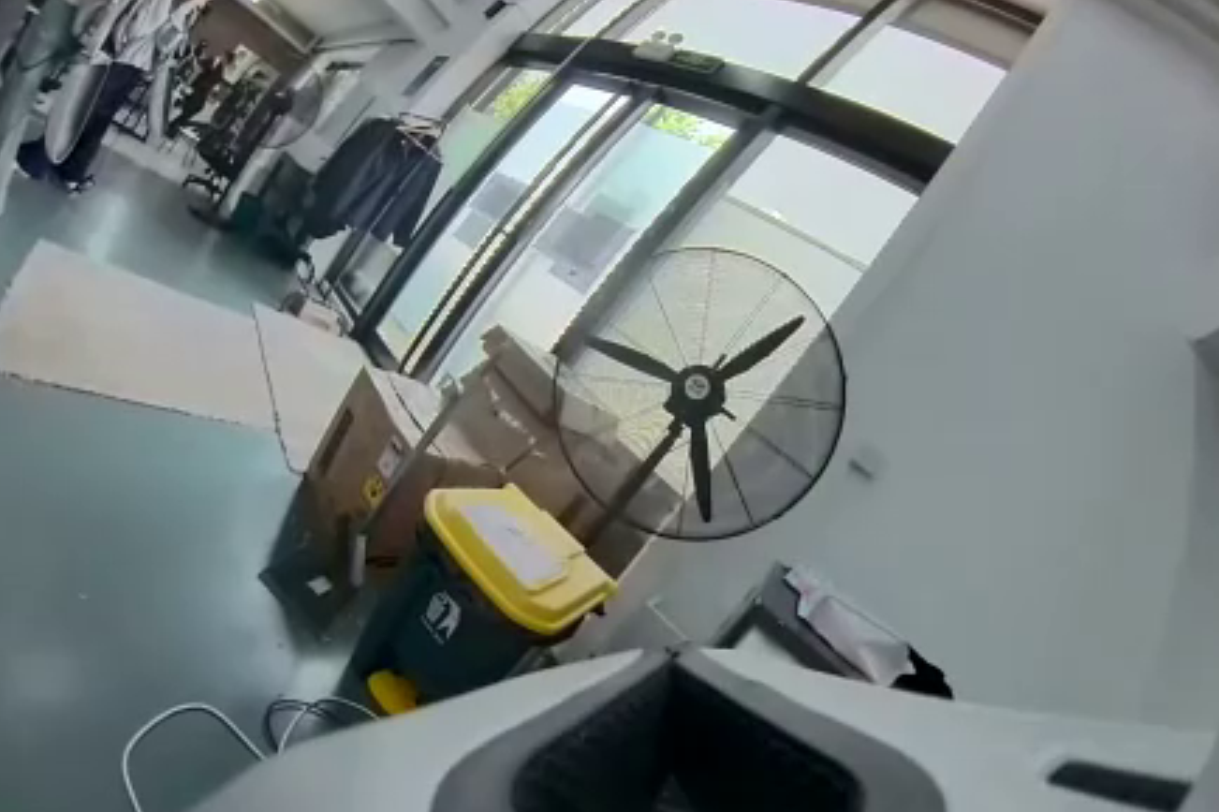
The real width of the fan located at (695,403) is roughly 834 mm.
The camera sees the fan located at (695,403) at a depth of 1090 mm.
